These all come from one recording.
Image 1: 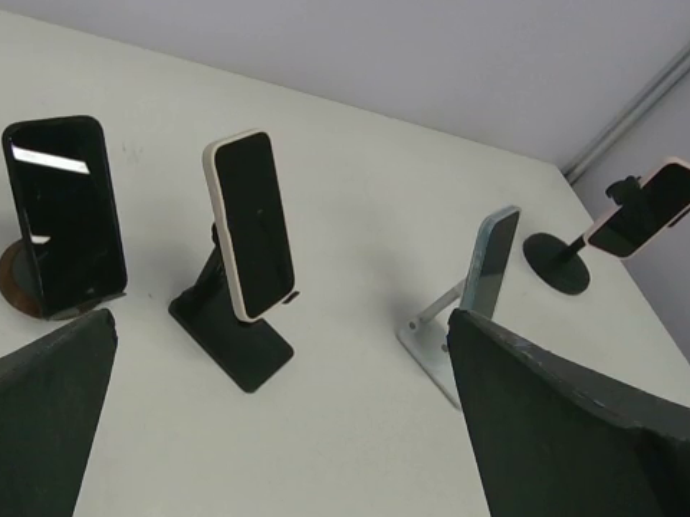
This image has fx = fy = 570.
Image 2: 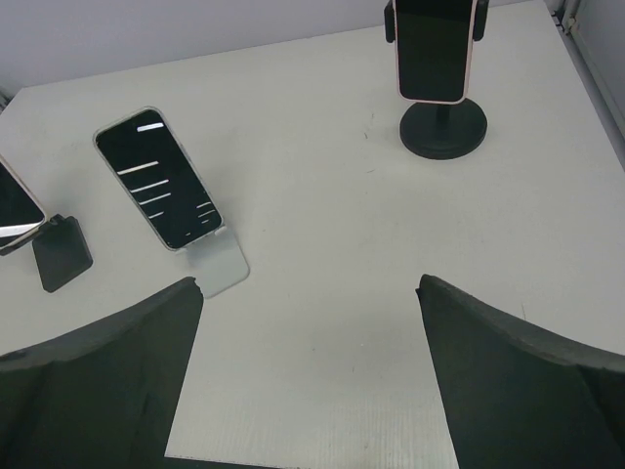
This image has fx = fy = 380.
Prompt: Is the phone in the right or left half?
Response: Left.

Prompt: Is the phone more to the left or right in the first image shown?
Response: Left.

